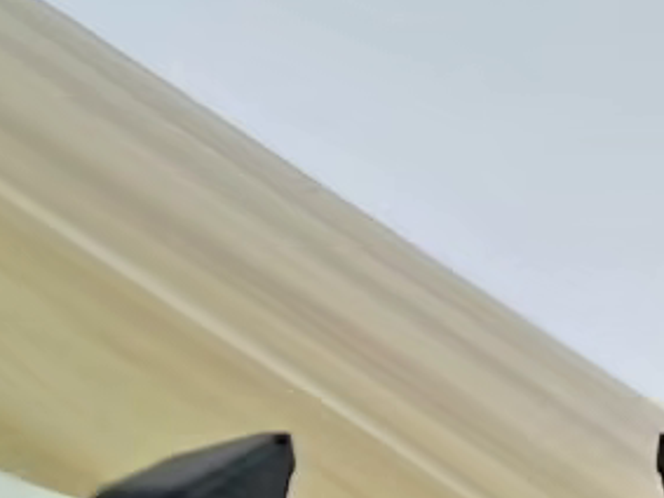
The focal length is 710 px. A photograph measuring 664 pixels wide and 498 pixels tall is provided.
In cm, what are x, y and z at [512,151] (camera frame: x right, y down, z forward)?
(12.9, -6.8, 52.0)

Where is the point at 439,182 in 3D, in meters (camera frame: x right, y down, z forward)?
(0.079, -0.048, 0.535)

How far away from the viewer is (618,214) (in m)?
0.51

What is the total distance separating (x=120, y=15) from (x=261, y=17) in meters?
0.10

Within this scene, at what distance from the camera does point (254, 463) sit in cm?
8.6

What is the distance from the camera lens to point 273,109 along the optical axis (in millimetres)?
554

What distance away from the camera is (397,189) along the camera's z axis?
54.2 cm

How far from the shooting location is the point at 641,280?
0.52 meters

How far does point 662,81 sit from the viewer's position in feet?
1.62

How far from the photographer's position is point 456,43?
0.52m

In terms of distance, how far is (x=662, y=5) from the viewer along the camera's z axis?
0.49 m

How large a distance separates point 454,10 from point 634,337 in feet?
0.87

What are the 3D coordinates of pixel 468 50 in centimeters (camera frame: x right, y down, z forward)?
(9.4, -13.2, 51.7)

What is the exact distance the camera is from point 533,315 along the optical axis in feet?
1.76
